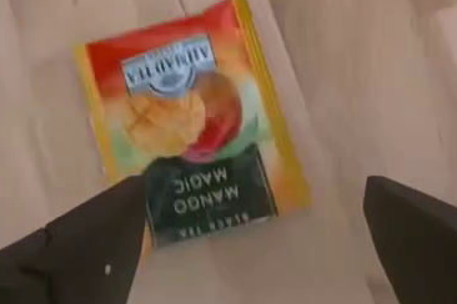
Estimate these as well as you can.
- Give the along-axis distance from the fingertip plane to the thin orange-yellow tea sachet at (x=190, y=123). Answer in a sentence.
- The approach-axis offset between the TCP and the thin orange-yellow tea sachet at (x=190, y=123) is 3.4 centimetres.
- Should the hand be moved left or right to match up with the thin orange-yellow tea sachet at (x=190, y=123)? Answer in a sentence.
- The lateral correction needed for the thin orange-yellow tea sachet at (x=190, y=123) is to the left.
